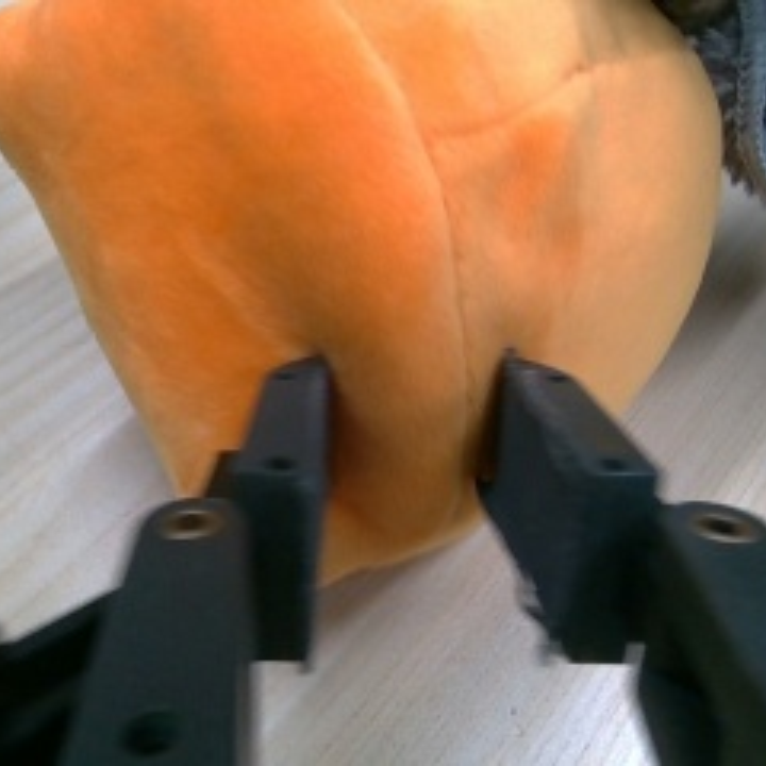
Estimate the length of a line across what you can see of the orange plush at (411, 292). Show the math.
Actual span ≈ 11.3 cm
Edges: (78, 292), (694, 292)
Span in pixels = 694 - 78 = 616 px
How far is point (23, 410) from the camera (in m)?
0.17
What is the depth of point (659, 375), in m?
0.19
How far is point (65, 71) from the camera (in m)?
0.10
